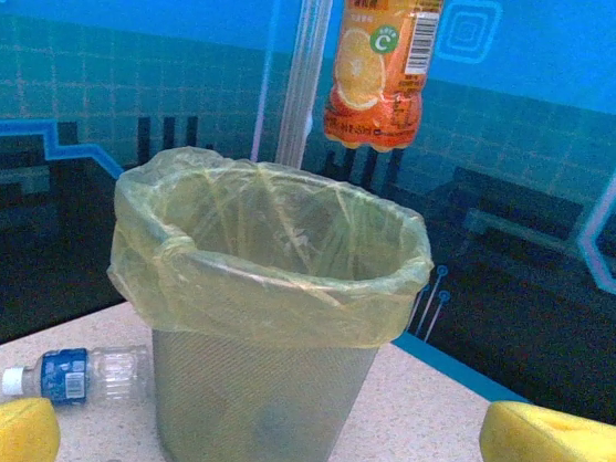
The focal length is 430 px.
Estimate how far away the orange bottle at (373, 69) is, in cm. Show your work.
True span ≈ 5.7 cm
Edge pixels: (334, 63), (425, 79)
Apparent span = sqrt((425 - 334)^2 + (79 - 63)^2) = 92 px
Distance = focal length * true span / apparent span = 430 * 5.7 / 92 = 26.6 cm
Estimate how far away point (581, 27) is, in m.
0.512
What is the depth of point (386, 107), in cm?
26.5
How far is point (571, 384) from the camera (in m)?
0.614
